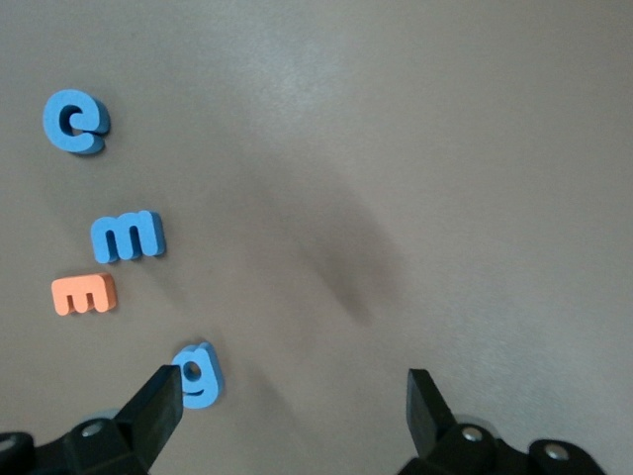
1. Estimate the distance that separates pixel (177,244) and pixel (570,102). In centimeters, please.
20.9 centimetres
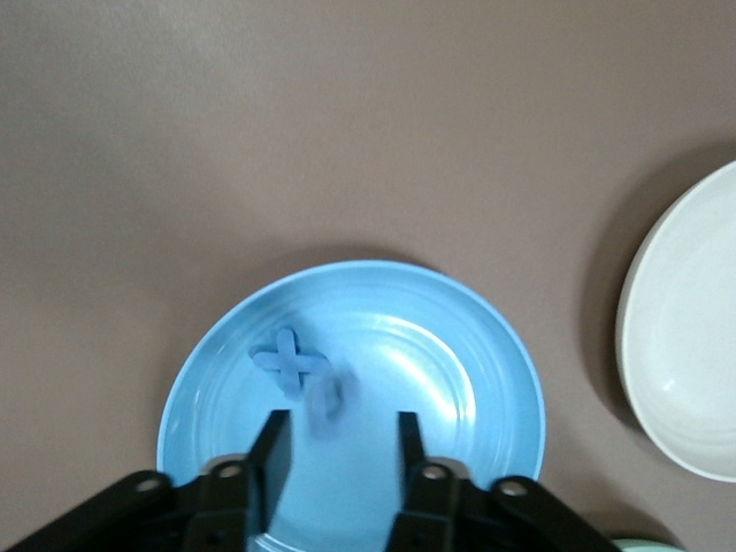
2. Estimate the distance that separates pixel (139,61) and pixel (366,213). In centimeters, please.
12.7 centimetres
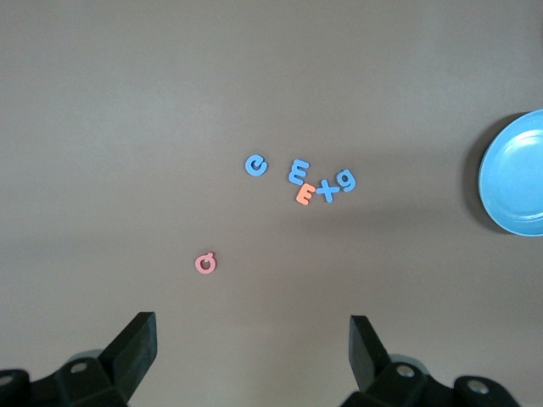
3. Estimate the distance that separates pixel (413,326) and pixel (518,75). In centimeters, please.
43.9 centimetres
